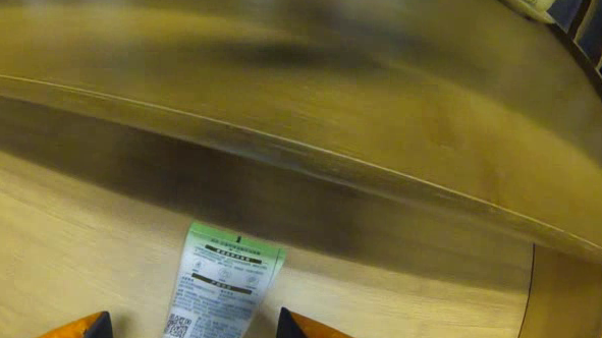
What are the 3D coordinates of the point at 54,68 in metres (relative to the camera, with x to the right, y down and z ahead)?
(-0.073, -0.038, 0.078)

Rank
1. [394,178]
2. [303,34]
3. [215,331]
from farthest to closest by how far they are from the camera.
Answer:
[215,331] > [303,34] > [394,178]

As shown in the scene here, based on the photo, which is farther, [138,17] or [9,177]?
[9,177]

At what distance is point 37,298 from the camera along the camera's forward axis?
0.132 meters

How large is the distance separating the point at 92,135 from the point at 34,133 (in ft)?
0.164

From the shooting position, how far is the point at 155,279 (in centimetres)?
15.9

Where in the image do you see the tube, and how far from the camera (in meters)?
(208, 326), 0.147 meters

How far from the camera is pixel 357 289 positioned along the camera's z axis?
0.185 metres

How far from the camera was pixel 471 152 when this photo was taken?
94mm

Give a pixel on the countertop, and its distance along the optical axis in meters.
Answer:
[254,63], 0.093 meters

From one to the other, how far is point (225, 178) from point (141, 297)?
9.6cm

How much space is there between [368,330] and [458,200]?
13.1cm

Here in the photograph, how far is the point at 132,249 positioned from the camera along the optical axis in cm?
16.4

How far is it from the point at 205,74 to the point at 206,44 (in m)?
0.016

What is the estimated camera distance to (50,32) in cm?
8.7

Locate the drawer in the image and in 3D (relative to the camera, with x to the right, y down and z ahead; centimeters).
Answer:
[30,234], at (-16.1, 4.6, 14.9)

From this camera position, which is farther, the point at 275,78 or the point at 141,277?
the point at 141,277

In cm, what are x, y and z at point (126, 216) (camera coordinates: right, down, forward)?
(-10.0, 3.2, 17.3)

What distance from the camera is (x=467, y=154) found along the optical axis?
93mm

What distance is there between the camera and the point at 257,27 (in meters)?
0.104
